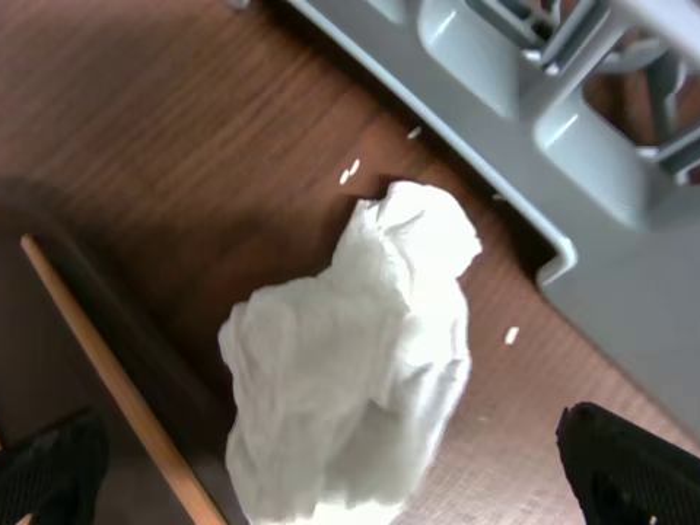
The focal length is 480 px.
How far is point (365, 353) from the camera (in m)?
0.137
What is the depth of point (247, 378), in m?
0.131
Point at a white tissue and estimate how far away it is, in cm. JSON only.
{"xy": [347, 358], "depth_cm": 13.5}
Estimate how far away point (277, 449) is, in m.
0.126
